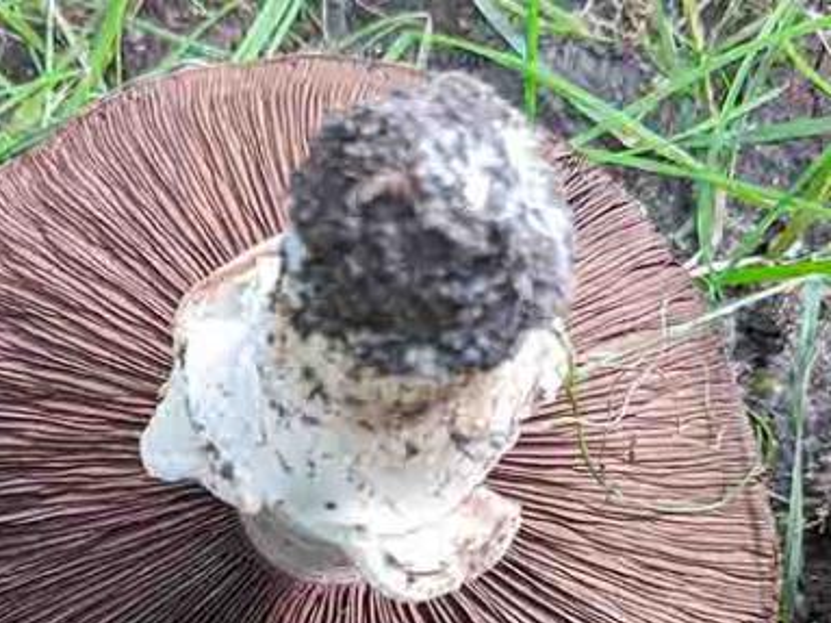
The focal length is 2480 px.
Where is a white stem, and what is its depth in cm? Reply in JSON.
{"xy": [341, 437], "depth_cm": 28.9}
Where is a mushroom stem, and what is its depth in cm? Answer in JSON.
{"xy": [380, 346], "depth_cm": 27.5}
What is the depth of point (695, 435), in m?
0.35
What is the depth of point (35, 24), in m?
0.43
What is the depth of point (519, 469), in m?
0.34
